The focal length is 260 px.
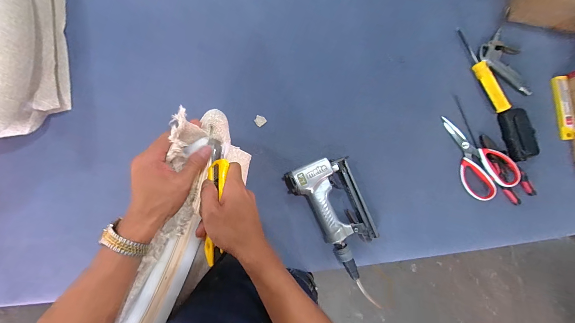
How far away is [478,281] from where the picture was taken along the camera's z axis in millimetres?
1232

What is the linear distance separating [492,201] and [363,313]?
3.353ft

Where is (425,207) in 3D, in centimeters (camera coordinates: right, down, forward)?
(29.8, 9.9, 55.8)

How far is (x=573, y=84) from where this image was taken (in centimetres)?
55.2

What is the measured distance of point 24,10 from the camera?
0.51m

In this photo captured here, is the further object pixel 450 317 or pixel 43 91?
pixel 450 317

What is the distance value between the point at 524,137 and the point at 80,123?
3.176 ft

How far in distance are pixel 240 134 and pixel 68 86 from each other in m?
0.41

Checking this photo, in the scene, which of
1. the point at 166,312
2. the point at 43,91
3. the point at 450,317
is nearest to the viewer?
the point at 166,312

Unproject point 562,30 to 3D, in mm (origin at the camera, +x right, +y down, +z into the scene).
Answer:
(586, -280, 548)

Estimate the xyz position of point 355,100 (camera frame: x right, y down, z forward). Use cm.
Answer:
(15.1, -13.6, 56.7)

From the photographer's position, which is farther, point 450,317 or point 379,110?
point 450,317

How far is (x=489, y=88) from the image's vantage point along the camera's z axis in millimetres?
550

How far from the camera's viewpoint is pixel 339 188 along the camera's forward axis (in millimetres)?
548

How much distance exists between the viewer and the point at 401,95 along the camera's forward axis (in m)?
0.57

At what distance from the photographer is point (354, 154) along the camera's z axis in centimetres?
55.1

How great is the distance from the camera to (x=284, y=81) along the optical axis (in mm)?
554

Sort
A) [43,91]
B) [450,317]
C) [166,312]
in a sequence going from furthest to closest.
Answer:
[450,317] > [43,91] > [166,312]

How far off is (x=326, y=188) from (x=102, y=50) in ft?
1.94

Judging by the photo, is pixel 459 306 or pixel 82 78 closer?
pixel 82 78

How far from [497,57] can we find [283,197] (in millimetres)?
558

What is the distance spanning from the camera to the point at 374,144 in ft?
1.83
